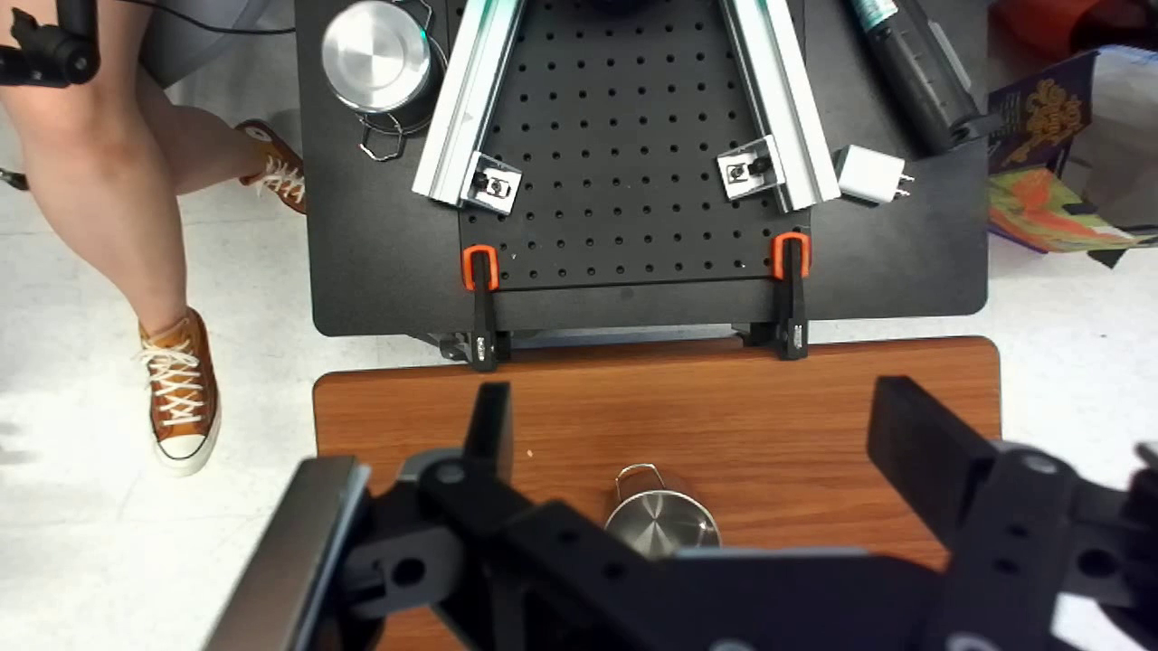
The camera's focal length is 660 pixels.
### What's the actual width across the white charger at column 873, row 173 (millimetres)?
55 mm wide.

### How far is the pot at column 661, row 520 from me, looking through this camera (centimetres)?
57 cm or so.

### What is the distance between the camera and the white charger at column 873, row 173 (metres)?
Depth: 0.56 m.

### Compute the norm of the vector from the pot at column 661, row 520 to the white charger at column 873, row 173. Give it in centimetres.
Straight line: 35 cm.

